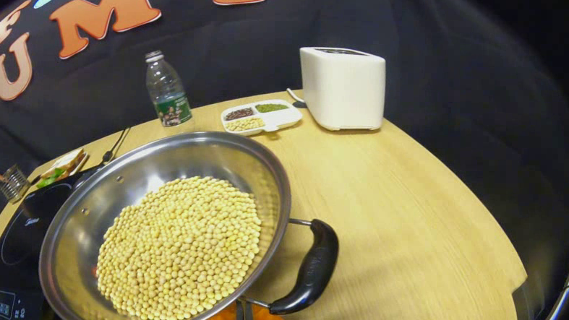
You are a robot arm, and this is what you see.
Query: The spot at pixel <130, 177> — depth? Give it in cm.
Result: approx. 23.7 cm
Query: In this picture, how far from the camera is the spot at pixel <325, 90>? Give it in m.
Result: approx. 0.350 m
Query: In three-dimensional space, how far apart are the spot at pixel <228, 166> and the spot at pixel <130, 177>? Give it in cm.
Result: approx. 12.7 cm
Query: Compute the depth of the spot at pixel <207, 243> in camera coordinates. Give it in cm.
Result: approx. 18.2 cm
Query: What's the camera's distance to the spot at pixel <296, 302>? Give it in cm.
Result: approx. 10.5 cm
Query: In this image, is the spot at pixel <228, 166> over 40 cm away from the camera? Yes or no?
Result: no
